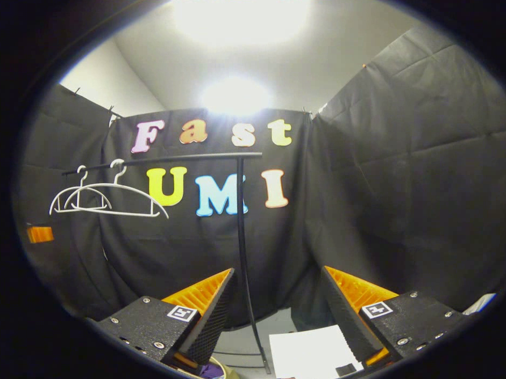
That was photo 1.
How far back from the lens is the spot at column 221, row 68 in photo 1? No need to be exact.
197 cm
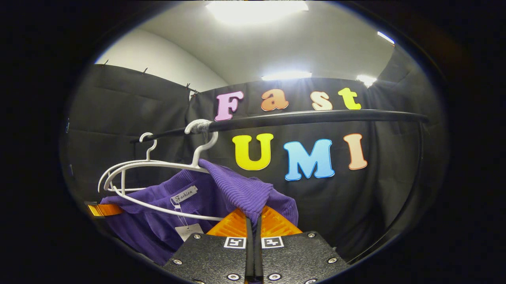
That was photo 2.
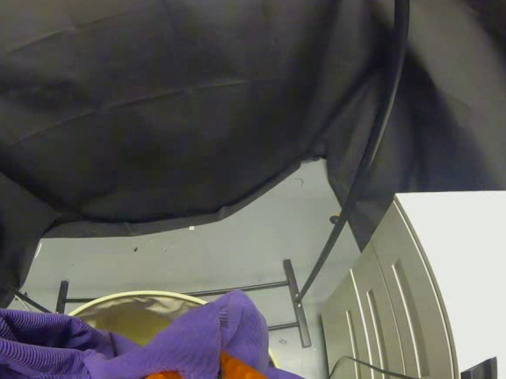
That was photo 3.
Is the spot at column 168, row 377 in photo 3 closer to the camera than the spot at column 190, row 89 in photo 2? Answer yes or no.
yes
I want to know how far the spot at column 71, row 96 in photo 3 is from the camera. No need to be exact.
67 cm
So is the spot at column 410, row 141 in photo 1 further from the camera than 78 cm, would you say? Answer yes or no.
no
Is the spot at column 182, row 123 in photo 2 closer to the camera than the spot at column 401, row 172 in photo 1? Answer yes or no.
no
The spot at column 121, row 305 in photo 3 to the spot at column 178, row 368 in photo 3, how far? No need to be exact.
35 cm
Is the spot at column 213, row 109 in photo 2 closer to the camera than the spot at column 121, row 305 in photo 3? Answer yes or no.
no
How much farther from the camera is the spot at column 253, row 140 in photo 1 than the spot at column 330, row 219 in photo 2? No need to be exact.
63 cm
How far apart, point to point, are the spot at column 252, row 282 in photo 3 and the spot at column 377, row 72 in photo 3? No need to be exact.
97 cm
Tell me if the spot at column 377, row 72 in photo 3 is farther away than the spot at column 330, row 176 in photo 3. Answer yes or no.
no
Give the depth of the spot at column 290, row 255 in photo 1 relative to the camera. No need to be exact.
117 cm
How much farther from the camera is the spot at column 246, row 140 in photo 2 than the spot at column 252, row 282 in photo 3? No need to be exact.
15 cm
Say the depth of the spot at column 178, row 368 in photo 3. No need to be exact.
10 cm
